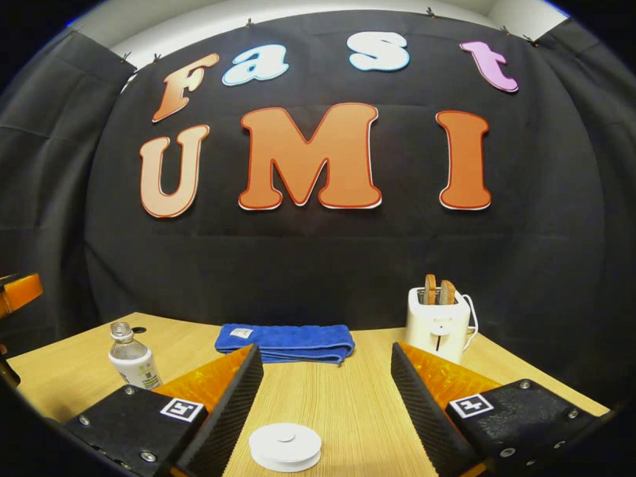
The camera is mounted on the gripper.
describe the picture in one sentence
A two-fingered gripper faces a light wooden table holding a bottle, a folded blue towel, a white toaster and a round white object, with a black curtain behind bearing letters that spell "Fast UMI".
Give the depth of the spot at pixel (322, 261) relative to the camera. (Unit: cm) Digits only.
67.7
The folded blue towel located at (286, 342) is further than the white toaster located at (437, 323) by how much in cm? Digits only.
15.6
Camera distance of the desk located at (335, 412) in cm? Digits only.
32.3
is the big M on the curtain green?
No, the big M is orange.
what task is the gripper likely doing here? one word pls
Manipulation
